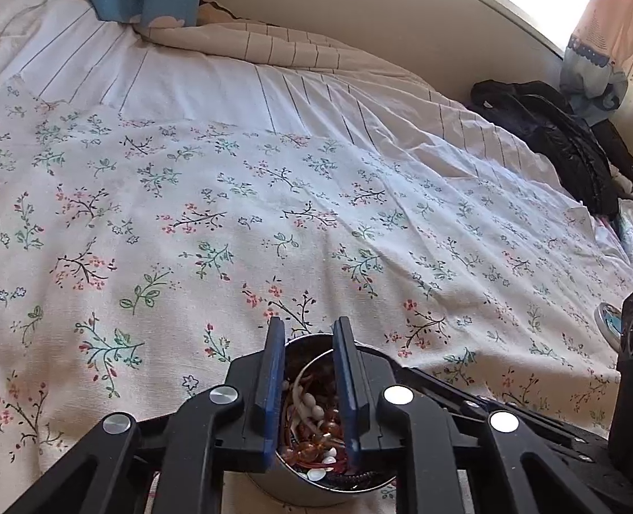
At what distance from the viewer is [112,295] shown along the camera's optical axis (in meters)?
0.207

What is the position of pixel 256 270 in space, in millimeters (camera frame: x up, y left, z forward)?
(-11, 46, 271)

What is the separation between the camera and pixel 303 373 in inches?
7.77

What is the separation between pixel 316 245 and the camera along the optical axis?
1.017 ft

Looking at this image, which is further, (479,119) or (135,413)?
(479,119)

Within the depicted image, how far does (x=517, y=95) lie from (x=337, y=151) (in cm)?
77.5

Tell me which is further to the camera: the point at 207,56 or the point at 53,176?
the point at 207,56

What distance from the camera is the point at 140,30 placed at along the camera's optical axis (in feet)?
1.973

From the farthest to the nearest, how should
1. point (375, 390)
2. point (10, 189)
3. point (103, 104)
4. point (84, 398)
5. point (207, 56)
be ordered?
point (207, 56) > point (103, 104) > point (10, 189) > point (84, 398) > point (375, 390)

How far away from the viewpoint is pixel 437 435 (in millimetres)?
64

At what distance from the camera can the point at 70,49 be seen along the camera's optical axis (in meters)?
0.413

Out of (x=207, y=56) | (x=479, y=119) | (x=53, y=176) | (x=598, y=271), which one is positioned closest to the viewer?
(x=53, y=176)

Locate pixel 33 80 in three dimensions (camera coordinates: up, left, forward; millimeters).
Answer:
(256, 418, 340)

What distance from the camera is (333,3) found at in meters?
0.804

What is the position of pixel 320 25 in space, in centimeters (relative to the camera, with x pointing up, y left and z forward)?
(65.5, -1.7, 84.0)

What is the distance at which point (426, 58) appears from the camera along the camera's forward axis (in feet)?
3.135

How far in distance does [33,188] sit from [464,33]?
1215mm

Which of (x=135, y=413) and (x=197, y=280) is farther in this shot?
(x=197, y=280)

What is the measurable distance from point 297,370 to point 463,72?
117.4cm

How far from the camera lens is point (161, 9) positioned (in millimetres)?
587

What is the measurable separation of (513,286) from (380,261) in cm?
17.5

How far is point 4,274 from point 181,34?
0.681 m

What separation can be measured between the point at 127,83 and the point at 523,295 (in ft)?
2.169
